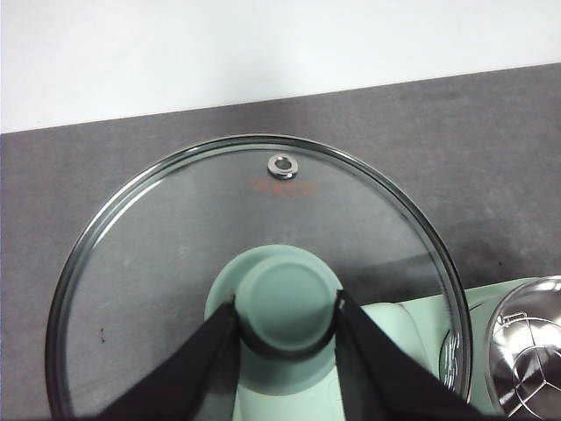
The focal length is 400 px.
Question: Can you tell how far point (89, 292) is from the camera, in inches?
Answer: roughly 6.1 inches

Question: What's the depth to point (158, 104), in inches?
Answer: roughly 20.9 inches

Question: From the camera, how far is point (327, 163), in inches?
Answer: roughly 6.9 inches

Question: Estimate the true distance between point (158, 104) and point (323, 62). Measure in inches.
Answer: roughly 8.8 inches

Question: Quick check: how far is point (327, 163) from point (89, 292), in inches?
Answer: roughly 4.3 inches

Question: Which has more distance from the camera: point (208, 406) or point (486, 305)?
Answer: point (486, 305)

